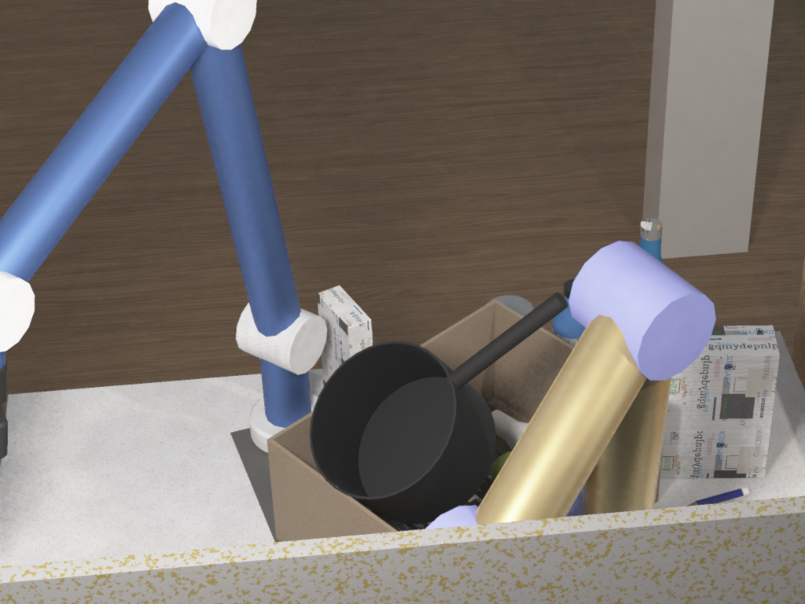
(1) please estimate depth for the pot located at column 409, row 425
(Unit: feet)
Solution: Approximately 7.8 feet
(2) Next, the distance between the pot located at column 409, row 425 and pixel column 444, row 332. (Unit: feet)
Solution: Approximately 0.6 feet
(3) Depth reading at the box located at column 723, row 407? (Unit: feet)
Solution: Approximately 7.9 feet
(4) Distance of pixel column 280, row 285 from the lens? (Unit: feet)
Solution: Approximately 7.8 feet
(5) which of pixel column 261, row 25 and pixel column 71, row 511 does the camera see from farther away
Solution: Pixel column 261, row 25
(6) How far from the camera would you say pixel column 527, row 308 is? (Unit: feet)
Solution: Approximately 8.6 feet
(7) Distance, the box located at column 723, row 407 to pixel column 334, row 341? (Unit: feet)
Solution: Approximately 1.7 feet
